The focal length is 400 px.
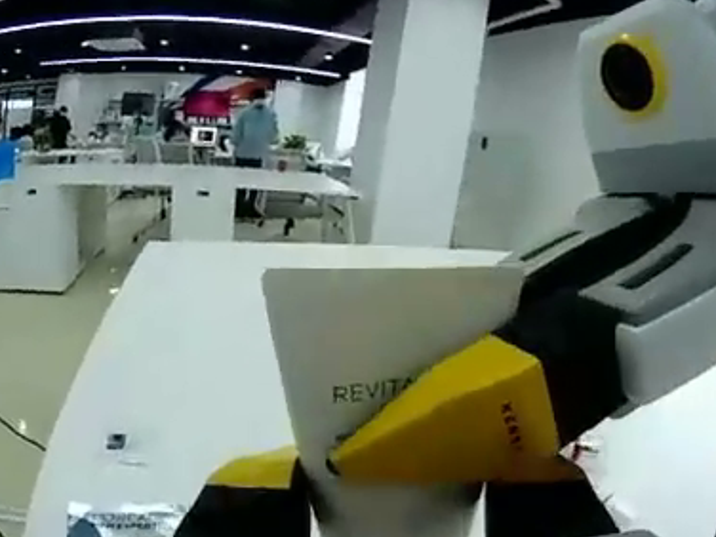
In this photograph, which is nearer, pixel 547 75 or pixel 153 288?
pixel 153 288

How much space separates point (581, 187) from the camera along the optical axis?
263.2cm

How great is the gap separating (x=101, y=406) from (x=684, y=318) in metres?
0.523

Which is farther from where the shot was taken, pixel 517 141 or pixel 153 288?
pixel 517 141

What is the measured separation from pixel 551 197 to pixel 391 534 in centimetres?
324.9

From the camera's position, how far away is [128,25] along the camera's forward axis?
4.049m

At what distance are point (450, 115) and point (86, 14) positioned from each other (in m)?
4.569

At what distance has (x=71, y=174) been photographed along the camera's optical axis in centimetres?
219.6

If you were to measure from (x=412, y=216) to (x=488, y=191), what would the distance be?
998mm

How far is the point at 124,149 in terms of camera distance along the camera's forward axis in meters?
4.207

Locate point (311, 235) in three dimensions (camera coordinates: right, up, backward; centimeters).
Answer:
(-42.7, 30.2, -365.9)

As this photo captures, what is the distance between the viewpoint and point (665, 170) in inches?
3.71

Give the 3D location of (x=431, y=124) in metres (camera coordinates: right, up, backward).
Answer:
(0.532, 1.065, -2.813)

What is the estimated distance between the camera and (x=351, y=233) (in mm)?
2895

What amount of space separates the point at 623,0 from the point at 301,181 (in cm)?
292.4

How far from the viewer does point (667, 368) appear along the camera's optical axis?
60mm

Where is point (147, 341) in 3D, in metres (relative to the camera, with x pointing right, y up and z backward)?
(-0.324, -0.112, -0.551)

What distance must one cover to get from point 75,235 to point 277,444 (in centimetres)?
270.1

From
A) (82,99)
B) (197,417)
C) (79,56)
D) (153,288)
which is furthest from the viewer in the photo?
(82,99)

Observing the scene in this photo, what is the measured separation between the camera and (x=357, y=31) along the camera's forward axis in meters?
4.222

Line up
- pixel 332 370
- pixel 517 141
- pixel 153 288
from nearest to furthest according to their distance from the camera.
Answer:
1. pixel 332 370
2. pixel 153 288
3. pixel 517 141

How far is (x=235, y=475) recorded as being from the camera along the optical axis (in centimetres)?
8.7

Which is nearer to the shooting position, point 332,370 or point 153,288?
point 332,370
